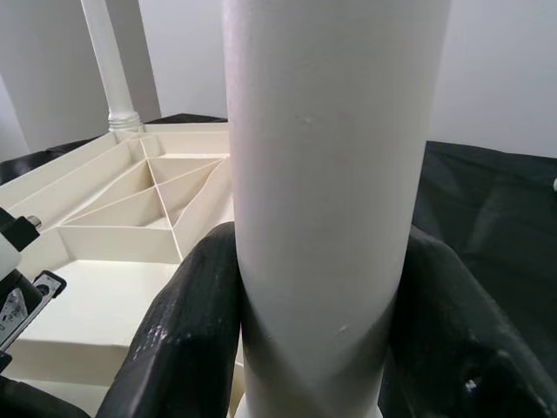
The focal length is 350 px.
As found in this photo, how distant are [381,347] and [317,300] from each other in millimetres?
22

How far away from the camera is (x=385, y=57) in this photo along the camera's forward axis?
52 millimetres

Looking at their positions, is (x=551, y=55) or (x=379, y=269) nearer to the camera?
(x=379, y=269)

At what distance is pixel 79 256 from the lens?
341 millimetres

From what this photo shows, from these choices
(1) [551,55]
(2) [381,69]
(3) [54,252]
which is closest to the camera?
(2) [381,69]

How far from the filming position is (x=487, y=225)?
14.72 inches

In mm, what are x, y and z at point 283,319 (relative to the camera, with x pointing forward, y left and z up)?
(65, -1, -21)

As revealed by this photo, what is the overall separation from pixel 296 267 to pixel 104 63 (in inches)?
22.30

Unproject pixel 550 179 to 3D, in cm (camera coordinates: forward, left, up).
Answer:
(44.8, -34.9, 3.1)

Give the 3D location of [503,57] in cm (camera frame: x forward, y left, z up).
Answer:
(47.2, -30.4, 19.9)

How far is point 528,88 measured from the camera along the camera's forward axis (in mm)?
469

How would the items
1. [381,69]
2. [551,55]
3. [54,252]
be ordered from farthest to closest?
[551,55]
[54,252]
[381,69]

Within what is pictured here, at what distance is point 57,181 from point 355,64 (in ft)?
1.38

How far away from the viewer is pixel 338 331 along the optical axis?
6.4 centimetres

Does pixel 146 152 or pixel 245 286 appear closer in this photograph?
pixel 245 286

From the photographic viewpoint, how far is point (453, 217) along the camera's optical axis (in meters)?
0.39

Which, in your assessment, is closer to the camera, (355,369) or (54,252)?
(355,369)

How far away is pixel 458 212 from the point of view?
1.308ft

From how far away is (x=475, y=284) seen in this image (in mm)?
62

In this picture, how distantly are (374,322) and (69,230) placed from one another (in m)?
0.34

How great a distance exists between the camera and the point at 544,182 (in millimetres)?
445

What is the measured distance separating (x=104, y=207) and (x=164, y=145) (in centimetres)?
20.2
